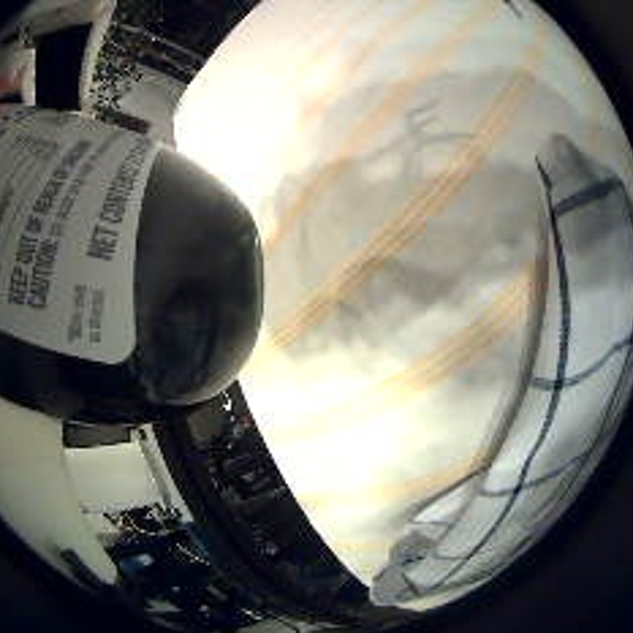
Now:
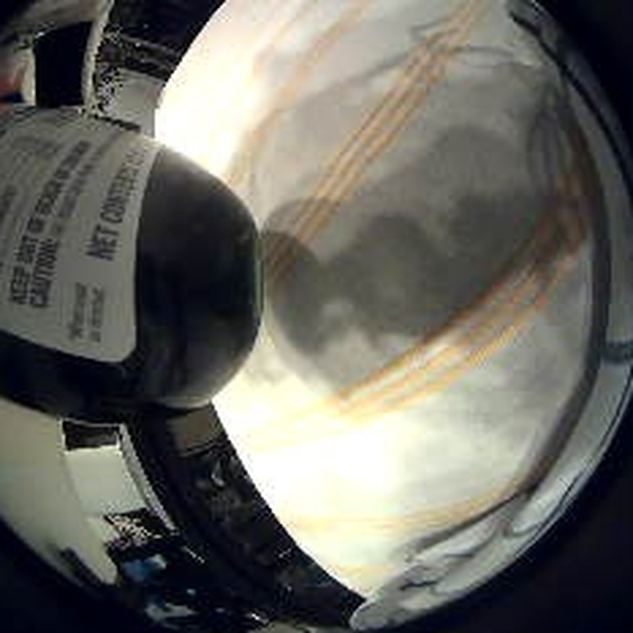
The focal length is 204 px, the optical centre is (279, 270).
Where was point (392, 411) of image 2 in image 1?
[403, 397]
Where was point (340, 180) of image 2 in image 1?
[382, 254]
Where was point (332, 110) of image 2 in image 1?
[381, 197]
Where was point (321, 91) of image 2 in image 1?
[373, 175]
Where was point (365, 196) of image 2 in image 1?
[397, 269]
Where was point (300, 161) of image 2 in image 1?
[353, 231]
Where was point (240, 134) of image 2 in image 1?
[295, 186]
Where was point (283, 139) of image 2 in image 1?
[339, 208]
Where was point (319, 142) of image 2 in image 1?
[369, 221]
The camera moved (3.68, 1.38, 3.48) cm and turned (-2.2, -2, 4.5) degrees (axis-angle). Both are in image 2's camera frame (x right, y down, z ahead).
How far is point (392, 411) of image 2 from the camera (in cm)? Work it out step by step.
Same point in image 1: (403, 397)
Lens distortion: too large to triangulate
Depth ≈ 4.8 cm
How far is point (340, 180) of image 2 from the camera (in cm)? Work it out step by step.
Same point in image 1: (382, 254)
Lens distortion: too large to triangulate
Depth ≈ 6.5 cm
